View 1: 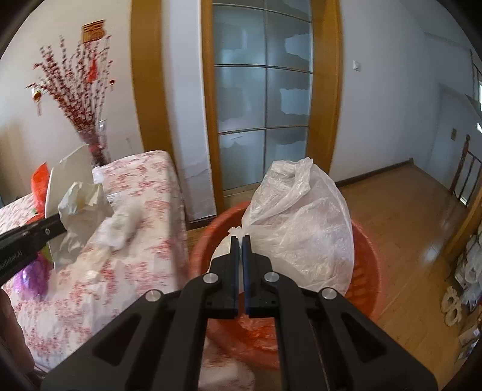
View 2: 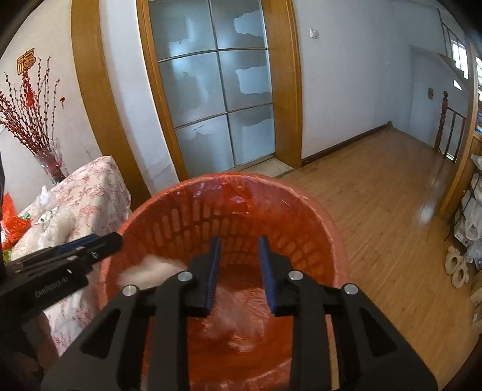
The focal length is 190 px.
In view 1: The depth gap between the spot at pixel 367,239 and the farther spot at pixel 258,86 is 96.4 cm.
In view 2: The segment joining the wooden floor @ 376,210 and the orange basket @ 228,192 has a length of 133.7 cm.
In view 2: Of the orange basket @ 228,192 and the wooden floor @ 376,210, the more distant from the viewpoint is the wooden floor.
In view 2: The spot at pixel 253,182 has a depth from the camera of 26.2 cm.
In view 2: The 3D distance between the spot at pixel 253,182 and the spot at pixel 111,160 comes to 44.6 cm.
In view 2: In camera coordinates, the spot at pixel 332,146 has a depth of 177.9 cm.
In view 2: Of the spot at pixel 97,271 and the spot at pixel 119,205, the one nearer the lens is the spot at pixel 97,271.
